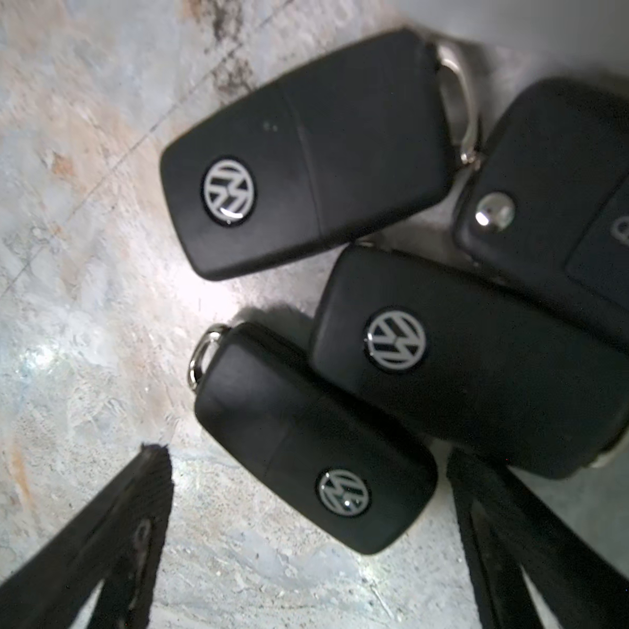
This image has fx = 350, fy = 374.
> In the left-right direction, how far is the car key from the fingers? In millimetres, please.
right by 4 millimeters
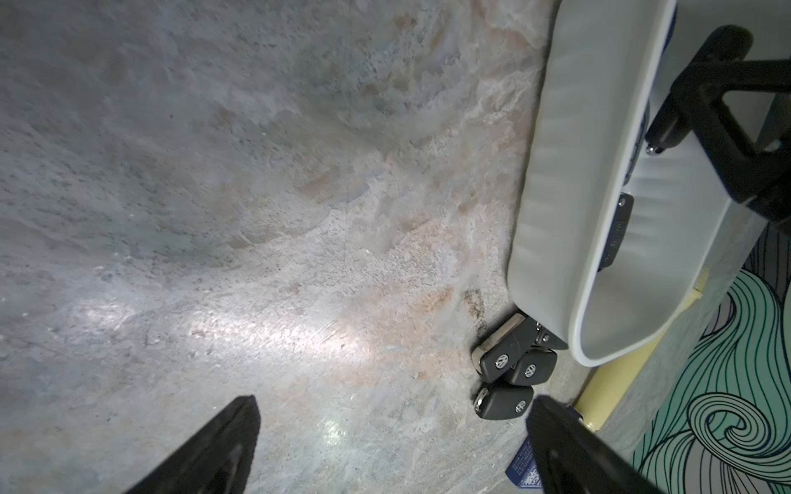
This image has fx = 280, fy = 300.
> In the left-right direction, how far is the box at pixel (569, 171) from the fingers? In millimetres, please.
right by 103 millimeters
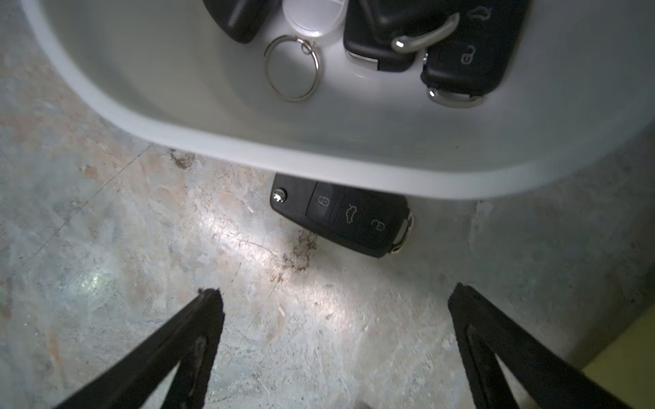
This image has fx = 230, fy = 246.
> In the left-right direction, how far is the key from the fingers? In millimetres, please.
right by 5 millimeters
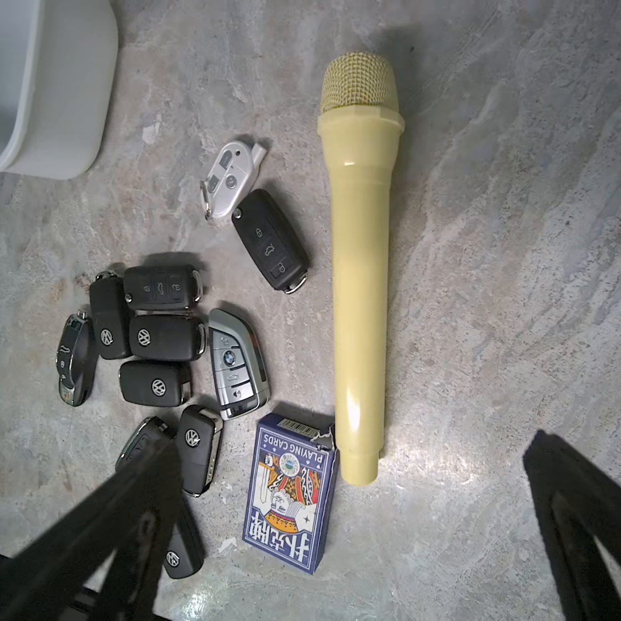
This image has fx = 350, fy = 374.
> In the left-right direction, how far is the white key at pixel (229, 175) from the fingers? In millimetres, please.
left by 87 millimeters
